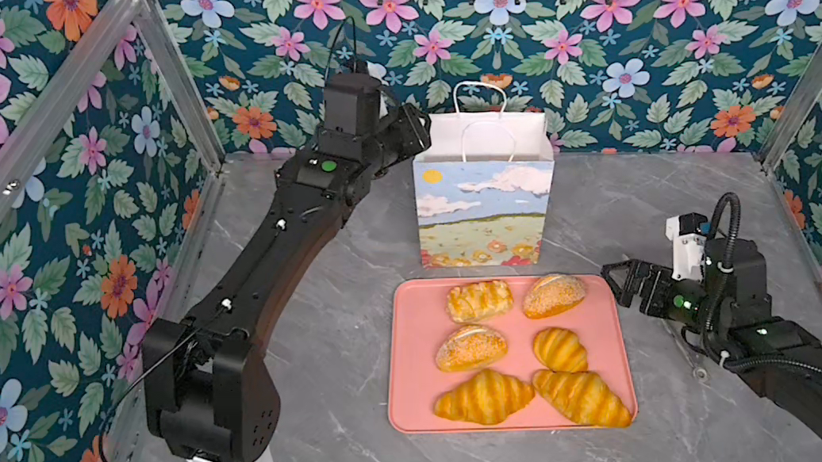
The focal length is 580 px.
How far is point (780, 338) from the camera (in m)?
0.618
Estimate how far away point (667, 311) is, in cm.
76.3
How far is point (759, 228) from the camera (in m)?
1.115
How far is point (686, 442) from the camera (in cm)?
86.4
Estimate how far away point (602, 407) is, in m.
0.847
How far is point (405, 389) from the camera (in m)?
0.916
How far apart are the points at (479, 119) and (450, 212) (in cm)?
15.8
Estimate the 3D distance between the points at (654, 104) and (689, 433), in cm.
62.7
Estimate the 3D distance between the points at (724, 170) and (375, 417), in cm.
85.1
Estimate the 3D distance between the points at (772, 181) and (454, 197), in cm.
76.2
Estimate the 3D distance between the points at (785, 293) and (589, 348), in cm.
37.9
